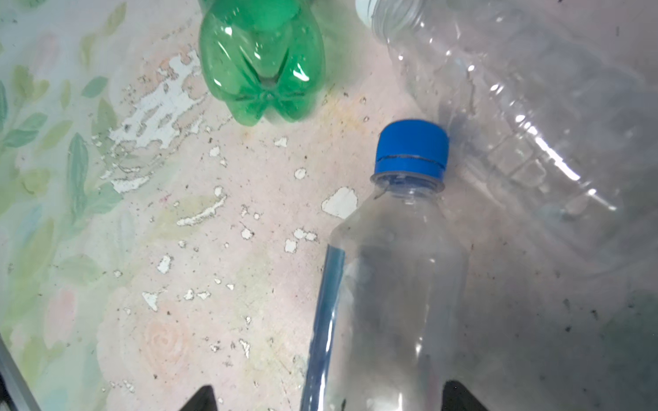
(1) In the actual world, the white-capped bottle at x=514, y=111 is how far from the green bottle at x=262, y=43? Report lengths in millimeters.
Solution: 125 millimeters
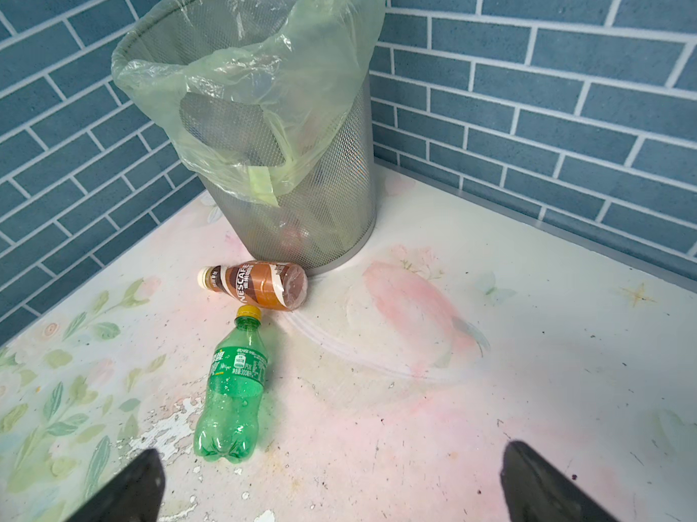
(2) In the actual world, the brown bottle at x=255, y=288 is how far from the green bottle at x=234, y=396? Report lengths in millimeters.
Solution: 127 millimeters
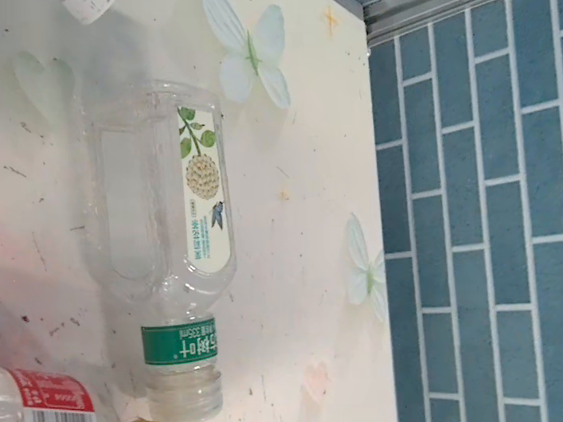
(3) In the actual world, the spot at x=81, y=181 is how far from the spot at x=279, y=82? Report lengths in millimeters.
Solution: 216 millimeters
